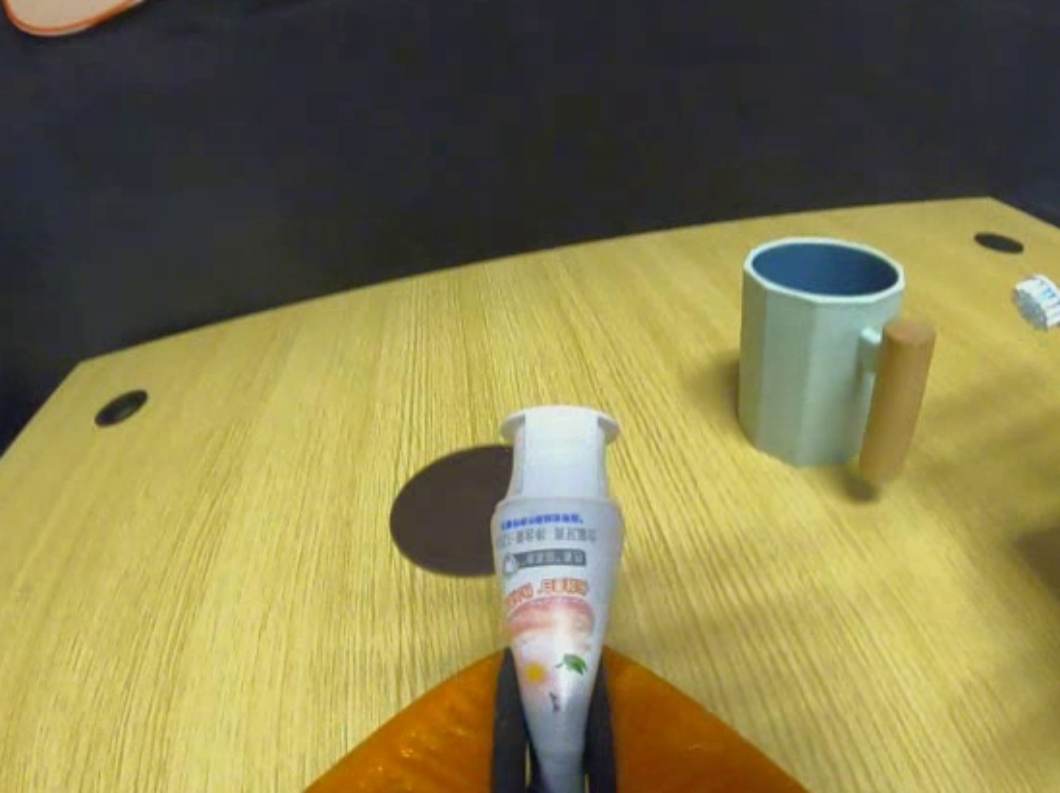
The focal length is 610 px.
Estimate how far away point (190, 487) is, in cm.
36.8
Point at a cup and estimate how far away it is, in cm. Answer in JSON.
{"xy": [833, 371], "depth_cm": 27.0}
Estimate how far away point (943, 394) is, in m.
0.352
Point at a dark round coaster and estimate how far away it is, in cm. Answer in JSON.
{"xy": [446, 500], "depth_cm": 33.5}
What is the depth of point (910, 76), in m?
0.507
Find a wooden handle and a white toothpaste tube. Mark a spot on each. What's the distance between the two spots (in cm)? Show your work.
Wooden handle: at (910, 336), depth ≈ 22.0 cm
White toothpaste tube: at (558, 525), depth ≈ 13.6 cm
Difference across the image ≈ 15.8 cm
Depth difference = 22.0 − 13.6 = 8.4 cm
Distance = √(difference across the image² + depth difference²) = √(15.8² + 8.4²) = 17.9 cm
